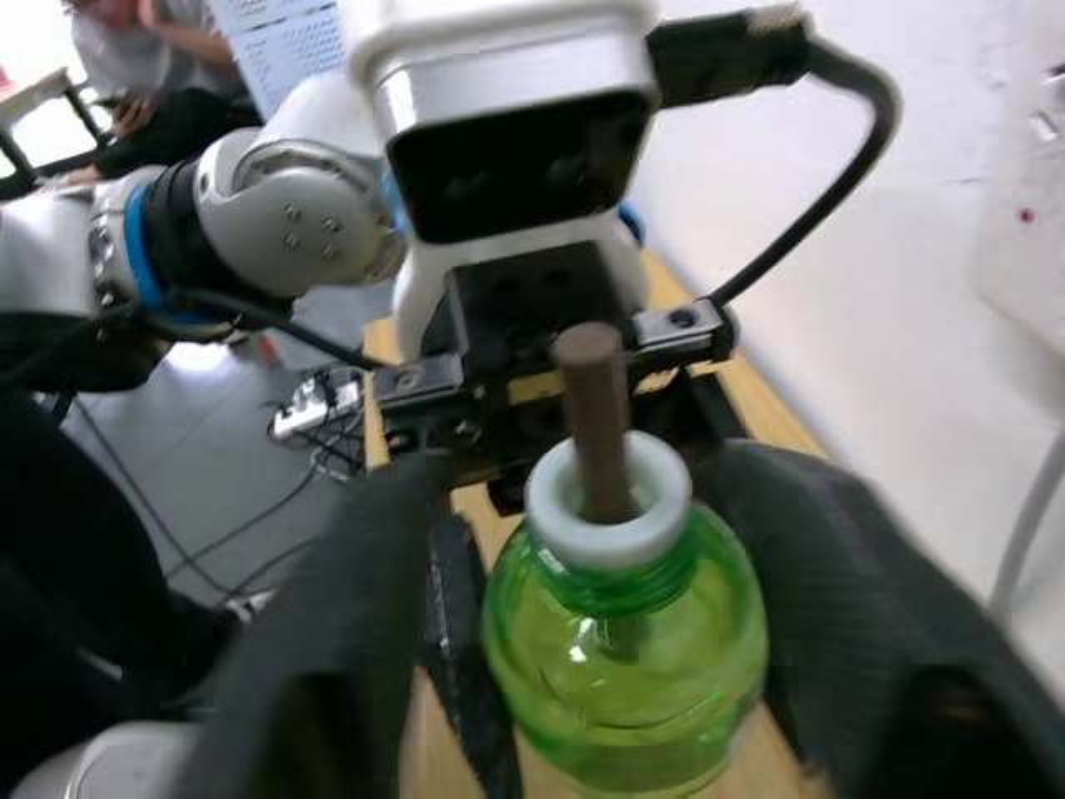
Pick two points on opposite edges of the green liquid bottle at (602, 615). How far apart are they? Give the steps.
Real size ≈ 4.0 cm
Edges: (483, 615), (762, 615)
Size in the image = 762 - 483 = 279 px
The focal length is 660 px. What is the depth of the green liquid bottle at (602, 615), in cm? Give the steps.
Distance = focal length · real size / size in the image = 660 · 4.0 / 279 = 9.5 cm
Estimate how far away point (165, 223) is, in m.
0.239
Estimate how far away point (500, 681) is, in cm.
9.6
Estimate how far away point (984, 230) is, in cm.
24.1
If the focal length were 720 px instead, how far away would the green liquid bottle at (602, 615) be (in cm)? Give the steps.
Distance = focal length · real size / size in the image = 720 · 4.0 / 279 = 10.3 cm
